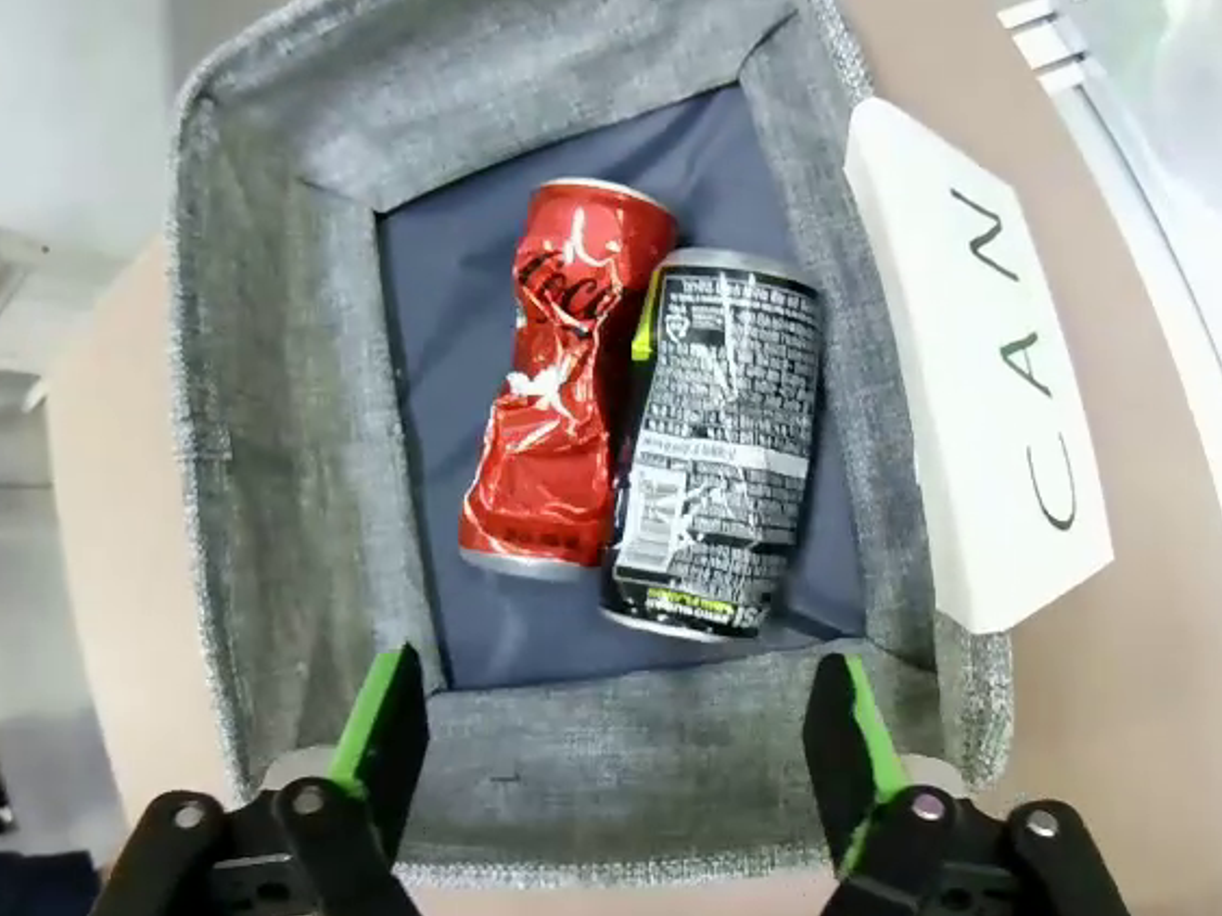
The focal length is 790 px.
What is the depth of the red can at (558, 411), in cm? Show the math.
Real size ~ 12.3 cm
Edges: (522, 573), (610, 184)
Size in pixels = sqrt((610 - 522)**2 + (573 - 184)**2) = 399 px
Depth = focal length * real size / size in pixels = 790 * 12.3 / 399 = 24.4 cm
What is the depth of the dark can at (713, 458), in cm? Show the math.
Real size ~ 11.4 cm
Edges: (692, 636), (739, 255)
Size in pixels = sqrt((739 - 692)**2 + (636 - 255)**2) = 384 px
Depth = focal length * real size / size in pixels = 790 * 11.4 / 384 = 23.5 cm
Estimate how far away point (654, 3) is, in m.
0.242
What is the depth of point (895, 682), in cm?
21.6
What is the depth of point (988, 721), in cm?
15.3
